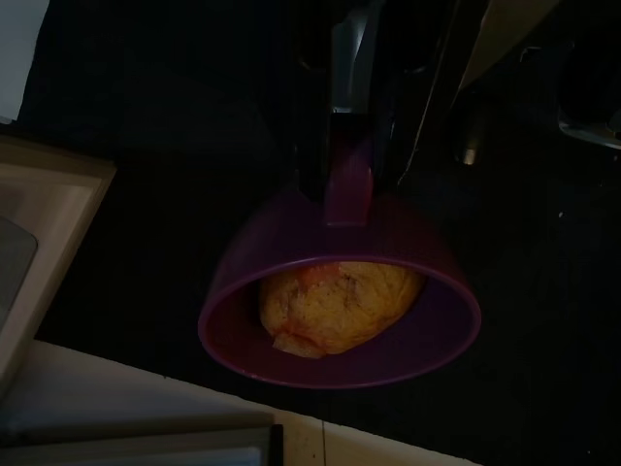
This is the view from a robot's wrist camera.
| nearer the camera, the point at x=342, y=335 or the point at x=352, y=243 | the point at x=352, y=243 |
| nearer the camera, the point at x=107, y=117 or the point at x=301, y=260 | the point at x=301, y=260 |
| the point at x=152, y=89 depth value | 60.9 cm |
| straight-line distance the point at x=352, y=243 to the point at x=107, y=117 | 66.1 cm |
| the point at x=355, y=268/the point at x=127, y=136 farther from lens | the point at x=127, y=136 |
